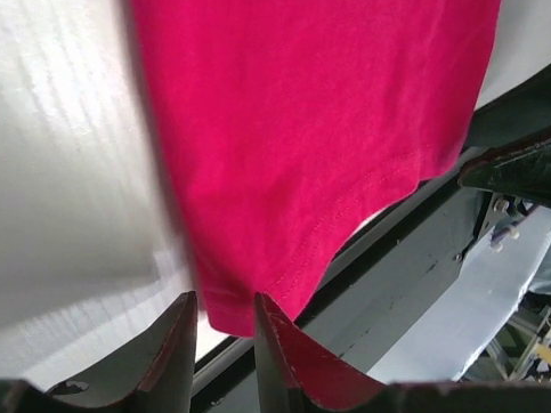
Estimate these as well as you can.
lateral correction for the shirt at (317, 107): right
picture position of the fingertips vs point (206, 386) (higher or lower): higher
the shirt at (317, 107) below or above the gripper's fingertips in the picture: above
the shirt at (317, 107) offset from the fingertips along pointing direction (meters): 0.053
